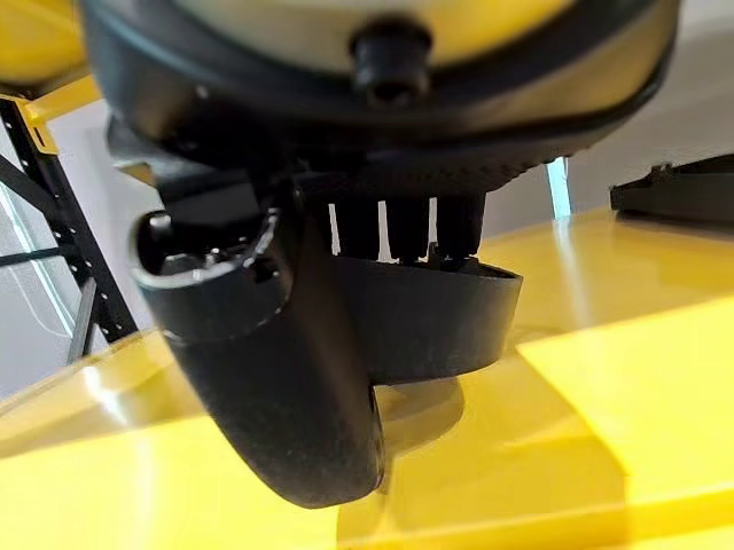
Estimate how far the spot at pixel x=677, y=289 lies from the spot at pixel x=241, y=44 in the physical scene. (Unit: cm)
~21.9 cm
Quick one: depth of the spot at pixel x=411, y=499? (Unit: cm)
~10.2 cm
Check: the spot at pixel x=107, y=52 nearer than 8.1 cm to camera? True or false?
True
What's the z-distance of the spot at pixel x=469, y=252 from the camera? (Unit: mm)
~122 mm
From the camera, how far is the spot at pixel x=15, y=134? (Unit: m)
~0.513 m
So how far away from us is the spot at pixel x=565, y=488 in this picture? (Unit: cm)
~9.0 cm
